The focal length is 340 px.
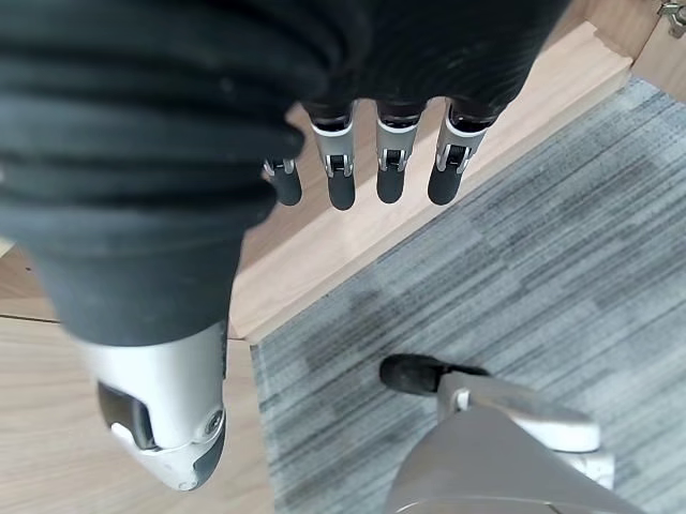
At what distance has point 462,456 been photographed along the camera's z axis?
7.66 inches

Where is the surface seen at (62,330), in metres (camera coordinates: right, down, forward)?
(-0.242, 0.053, 0.316)

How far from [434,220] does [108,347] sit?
620mm

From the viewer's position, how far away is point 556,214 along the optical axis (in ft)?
1.851

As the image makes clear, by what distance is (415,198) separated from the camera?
585 millimetres

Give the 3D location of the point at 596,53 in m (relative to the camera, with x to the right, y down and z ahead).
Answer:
(0.436, -0.354, 0.542)

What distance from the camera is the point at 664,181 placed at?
0.527 metres

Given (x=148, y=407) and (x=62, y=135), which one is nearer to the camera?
(x=62, y=135)

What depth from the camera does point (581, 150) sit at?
57.5 centimetres

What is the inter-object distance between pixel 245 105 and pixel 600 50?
0.744m

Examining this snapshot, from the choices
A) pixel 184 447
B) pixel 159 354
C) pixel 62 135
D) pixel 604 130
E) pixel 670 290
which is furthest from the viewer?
pixel 604 130

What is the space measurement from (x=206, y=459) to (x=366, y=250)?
51.5cm

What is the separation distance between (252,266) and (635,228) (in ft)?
2.069

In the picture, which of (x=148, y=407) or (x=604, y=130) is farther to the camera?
(x=604, y=130)

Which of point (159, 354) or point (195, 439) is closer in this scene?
point (159, 354)

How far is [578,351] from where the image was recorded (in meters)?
0.512

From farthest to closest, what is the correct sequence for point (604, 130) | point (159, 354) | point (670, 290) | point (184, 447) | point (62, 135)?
point (604, 130) > point (670, 290) > point (184, 447) > point (159, 354) > point (62, 135)

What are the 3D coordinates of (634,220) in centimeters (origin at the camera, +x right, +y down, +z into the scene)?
(48.0, -8.3, 52.8)

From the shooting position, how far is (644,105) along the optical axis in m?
0.559

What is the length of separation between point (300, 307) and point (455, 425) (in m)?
0.429

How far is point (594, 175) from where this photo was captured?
0.560m

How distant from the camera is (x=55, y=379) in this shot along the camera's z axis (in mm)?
298

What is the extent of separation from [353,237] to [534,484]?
0.473m
